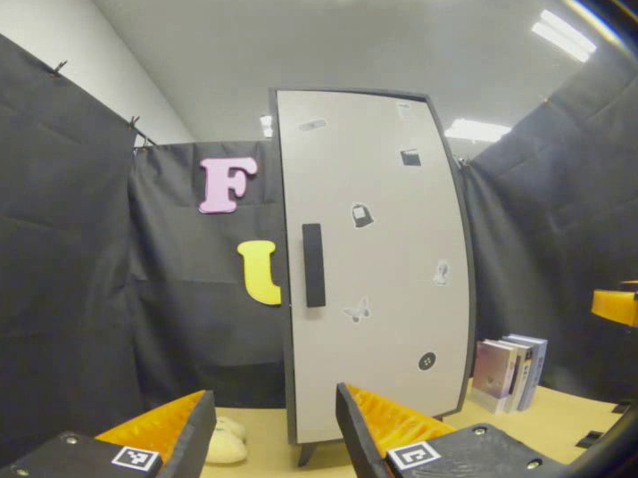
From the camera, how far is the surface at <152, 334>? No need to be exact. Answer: around 1022 mm
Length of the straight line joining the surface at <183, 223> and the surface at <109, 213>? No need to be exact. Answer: around 359 mm
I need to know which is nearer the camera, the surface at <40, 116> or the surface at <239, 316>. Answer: the surface at <40, 116>
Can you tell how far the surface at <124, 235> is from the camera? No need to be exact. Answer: around 1113 mm
